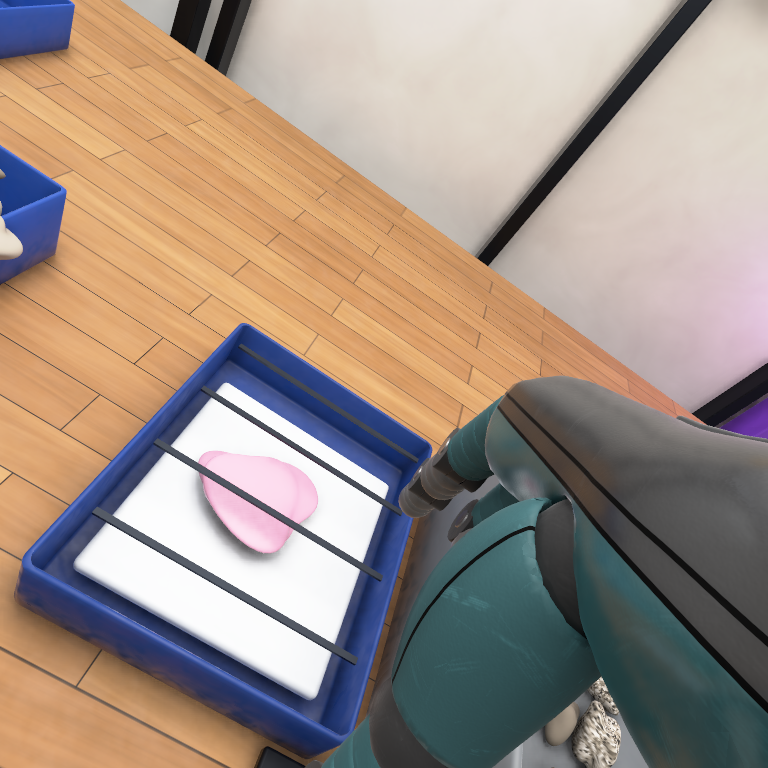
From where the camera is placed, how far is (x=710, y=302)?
2310mm

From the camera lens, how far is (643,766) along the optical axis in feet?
3.54

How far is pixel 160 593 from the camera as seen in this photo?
0.78m

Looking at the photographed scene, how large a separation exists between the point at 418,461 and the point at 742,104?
5.803 feet

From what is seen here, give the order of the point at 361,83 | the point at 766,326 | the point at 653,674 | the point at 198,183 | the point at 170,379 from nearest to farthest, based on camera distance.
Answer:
the point at 653,674 < the point at 170,379 < the point at 198,183 < the point at 361,83 < the point at 766,326

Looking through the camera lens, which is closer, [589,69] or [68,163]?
[68,163]

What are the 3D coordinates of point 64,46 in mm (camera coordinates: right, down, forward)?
(-932, -984, 1601)

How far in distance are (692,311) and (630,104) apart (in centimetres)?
90.1

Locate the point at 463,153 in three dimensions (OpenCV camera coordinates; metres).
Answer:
(0.321, -0.932, 2.220)

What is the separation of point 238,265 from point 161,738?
1.04 metres

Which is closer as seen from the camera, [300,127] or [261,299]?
[261,299]

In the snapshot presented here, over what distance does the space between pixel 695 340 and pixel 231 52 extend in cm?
229.9

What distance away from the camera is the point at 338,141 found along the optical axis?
2321mm

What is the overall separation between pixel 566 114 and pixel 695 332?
109.4 cm

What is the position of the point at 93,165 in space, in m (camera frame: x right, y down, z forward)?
(-0.720, -0.542, 1.362)

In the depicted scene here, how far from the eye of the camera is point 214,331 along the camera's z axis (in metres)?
1.23

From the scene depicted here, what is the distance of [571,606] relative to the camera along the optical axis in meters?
0.08

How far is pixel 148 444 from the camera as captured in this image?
938mm

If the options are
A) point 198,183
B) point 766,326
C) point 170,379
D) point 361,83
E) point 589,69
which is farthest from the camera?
point 766,326

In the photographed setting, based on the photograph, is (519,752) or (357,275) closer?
(519,752)

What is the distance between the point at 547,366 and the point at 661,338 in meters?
0.84

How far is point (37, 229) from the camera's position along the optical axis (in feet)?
3.33

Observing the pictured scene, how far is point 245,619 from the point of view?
823 millimetres
